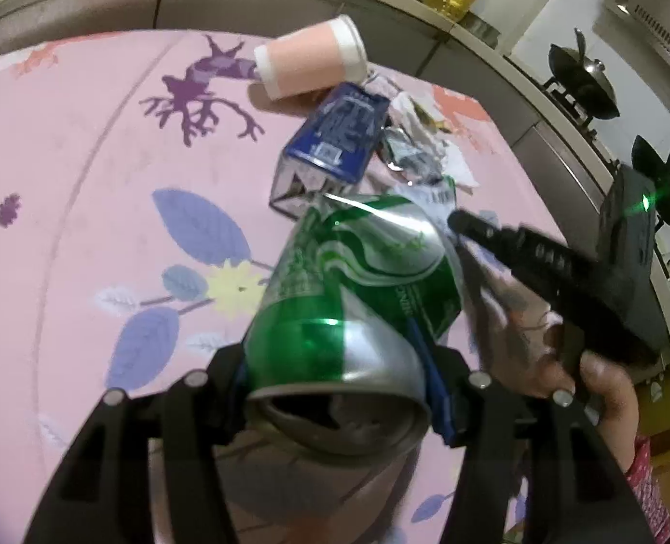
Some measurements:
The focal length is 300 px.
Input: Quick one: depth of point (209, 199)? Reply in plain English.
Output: Estimated at 6.4 inches.
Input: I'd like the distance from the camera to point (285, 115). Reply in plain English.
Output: 8.7 inches from the camera.
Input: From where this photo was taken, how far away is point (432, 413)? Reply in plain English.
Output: I'd estimate 3.1 inches.
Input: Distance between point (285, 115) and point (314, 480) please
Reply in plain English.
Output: 10.1 inches or so.
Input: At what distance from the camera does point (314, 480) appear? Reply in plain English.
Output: Somewhere near 4.7 inches.
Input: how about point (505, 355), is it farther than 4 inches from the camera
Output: Yes
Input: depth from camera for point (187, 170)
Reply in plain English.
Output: Somewhere near 6.4 inches.
